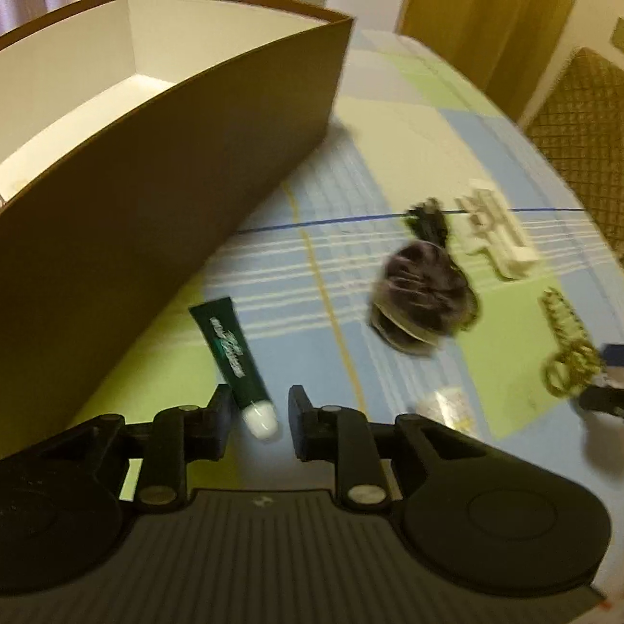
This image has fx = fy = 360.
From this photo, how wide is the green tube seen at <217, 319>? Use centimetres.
1.8 cm

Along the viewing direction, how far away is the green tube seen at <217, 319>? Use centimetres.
19.5 cm

